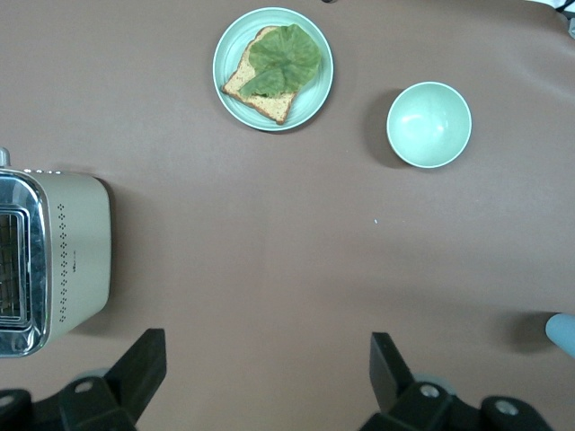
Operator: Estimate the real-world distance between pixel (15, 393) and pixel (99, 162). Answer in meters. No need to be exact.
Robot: 0.59 meters
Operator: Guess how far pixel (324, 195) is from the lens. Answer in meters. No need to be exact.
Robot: 0.61 meters
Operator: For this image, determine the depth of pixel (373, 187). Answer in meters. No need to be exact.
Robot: 0.61 meters
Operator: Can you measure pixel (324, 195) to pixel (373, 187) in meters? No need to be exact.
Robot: 0.09 meters
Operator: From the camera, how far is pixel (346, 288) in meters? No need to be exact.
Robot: 0.63 meters
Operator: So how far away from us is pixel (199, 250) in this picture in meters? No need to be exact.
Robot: 0.62 meters
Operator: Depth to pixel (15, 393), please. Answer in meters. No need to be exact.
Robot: 0.10 meters
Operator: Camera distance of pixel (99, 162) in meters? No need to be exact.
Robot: 0.61 meters
